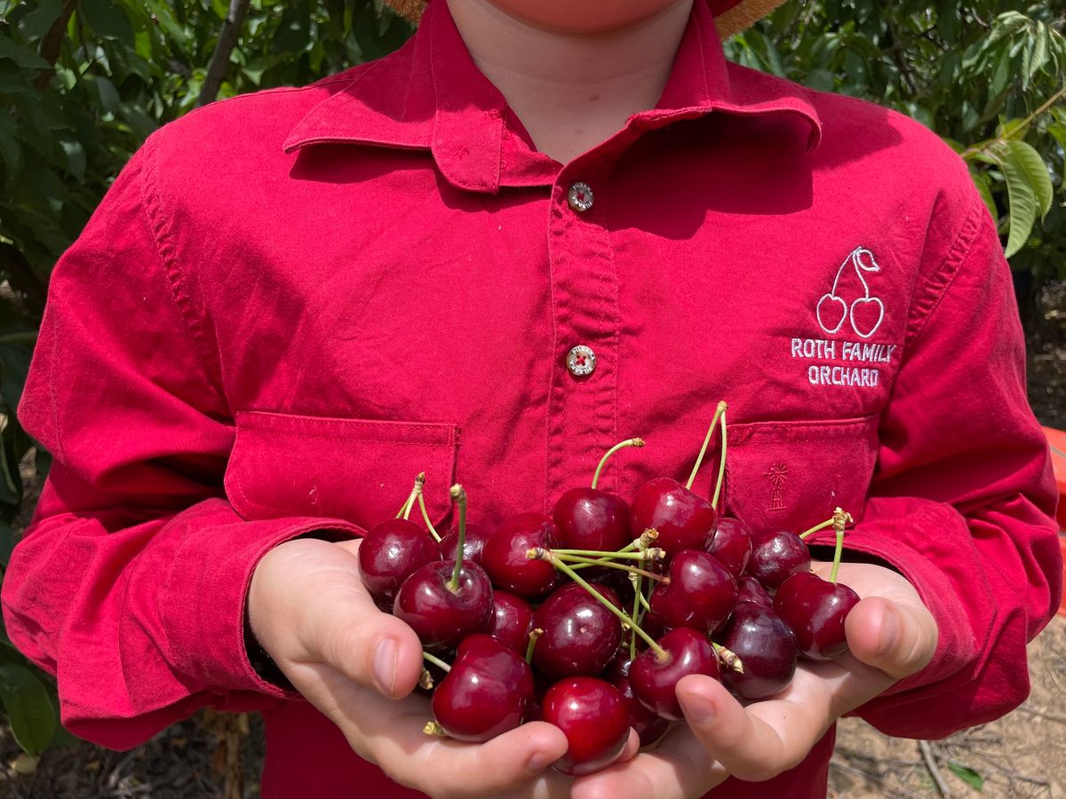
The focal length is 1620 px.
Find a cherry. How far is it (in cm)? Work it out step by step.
Location: (446, 597)
Opposite edges: (433, 650), (465, 492)
Size in the image = √((465 - 433)² + (650 - 492)²) = 161 px
Physical size ≈ 6.3 cm
Depth = focal length × physical size / size in the image = 1620 × 6.3 / 161 = 63.4 cm
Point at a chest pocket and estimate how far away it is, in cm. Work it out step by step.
Location: (338, 467)
Opposite edges: (227, 467), (453, 467)
Size in the image = 453 - 227 = 226 px
Physical size ≈ 10.4 cm
Depth = focal length × physical size / size in the image = 1620 × 10.4 / 226 = 74.5 cm
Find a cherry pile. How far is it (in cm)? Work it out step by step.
Location: (602, 607)
Opposite edges: (380, 607), (854, 598)
Size in the image = √((854 - 380)² + (607 - 598)²) = 474 px
Physical size ≈ 19.2 cm
Depth = focal length × physical size / size in the image = 1620 × 19.2 / 474 = 65.6 cm
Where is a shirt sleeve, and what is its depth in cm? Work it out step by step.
Location: (965, 494)
Opposite edges: (956, 729), (974, 196)
Size in the image = √((974 - 956)² + (729 - 196)²) = 533 px
Physical size ≈ 25.6 cm
Depth = focal length × physical size / size in the image = 1620 × 25.6 / 533 = 77.8 cm
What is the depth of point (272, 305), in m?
0.73
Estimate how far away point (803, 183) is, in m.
0.76
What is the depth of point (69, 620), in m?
0.74
